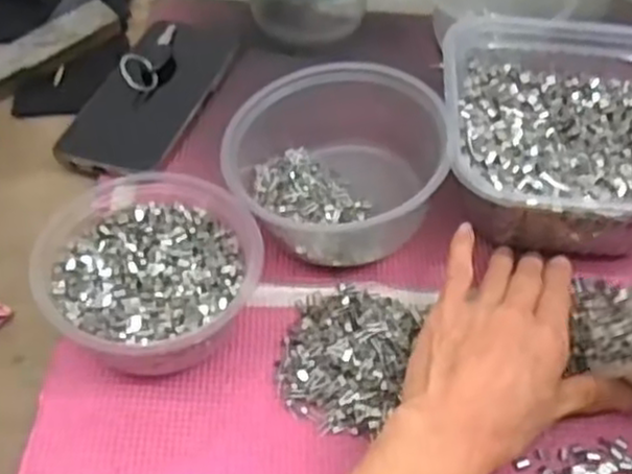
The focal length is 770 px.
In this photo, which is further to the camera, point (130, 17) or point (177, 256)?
point (130, 17)

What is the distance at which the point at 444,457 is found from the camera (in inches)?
13.77

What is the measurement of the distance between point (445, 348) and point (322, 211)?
12.6 cm

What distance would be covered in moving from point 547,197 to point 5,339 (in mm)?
323

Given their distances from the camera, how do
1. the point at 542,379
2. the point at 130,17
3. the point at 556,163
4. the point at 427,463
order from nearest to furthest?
the point at 427,463 → the point at 542,379 → the point at 556,163 → the point at 130,17

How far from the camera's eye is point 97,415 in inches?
16.33

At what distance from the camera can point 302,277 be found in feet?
1.568

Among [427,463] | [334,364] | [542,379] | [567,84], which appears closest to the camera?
[427,463]

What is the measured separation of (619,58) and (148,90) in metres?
0.340

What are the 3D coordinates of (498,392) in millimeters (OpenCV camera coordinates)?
(90, 76, 375)

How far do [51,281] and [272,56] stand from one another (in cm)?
28.8

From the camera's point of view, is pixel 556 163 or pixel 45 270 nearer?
pixel 45 270

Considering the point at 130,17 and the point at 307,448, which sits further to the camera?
the point at 130,17

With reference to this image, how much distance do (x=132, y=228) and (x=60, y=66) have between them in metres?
0.218

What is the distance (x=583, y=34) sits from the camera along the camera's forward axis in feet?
1.775

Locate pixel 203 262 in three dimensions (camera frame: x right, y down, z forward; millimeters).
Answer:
(-62, 14, 429)

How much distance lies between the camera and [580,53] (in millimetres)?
533

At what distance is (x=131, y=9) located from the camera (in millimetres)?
662

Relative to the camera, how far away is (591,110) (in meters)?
0.531

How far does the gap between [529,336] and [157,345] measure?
0.619 ft

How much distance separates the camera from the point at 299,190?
485 millimetres

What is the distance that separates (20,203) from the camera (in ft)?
1.730

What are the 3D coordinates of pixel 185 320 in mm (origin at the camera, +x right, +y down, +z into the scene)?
(-66, 42, 396)
